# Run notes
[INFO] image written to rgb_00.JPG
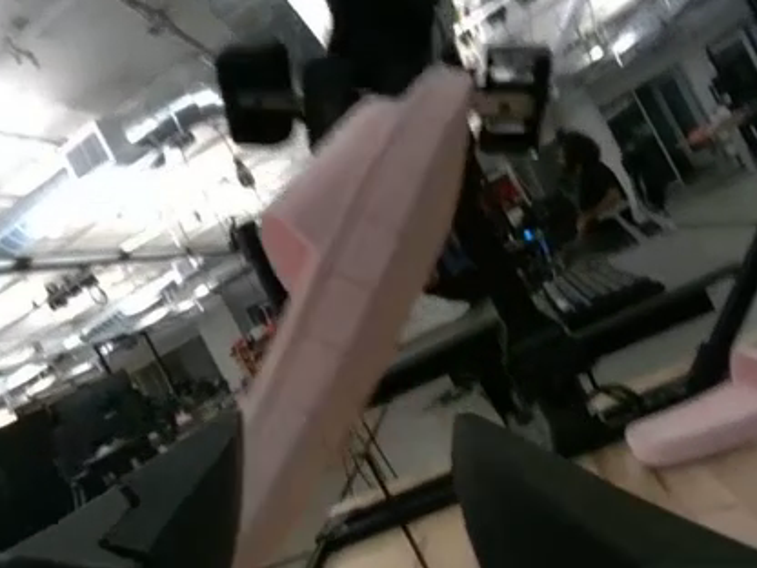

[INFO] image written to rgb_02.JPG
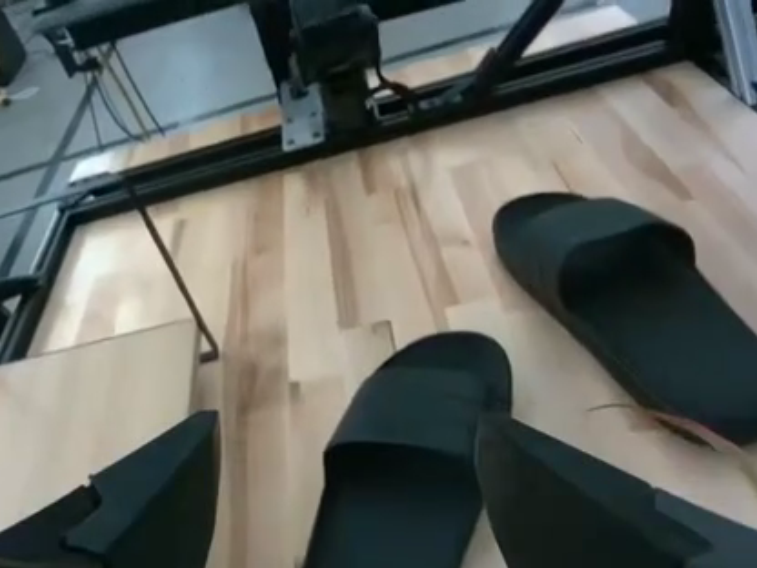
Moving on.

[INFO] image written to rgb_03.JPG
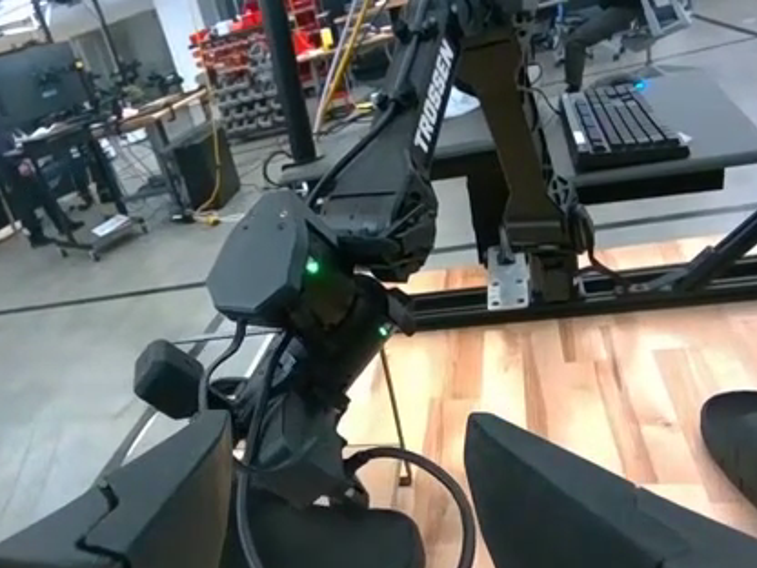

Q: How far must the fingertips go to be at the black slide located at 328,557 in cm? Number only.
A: 34.4
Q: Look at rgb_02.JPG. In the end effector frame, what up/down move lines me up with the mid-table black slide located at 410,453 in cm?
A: down: 12.8
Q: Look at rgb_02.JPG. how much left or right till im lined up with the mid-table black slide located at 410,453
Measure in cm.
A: right: 5.6
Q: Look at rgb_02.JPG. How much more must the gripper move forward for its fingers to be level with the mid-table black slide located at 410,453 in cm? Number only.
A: 20.3
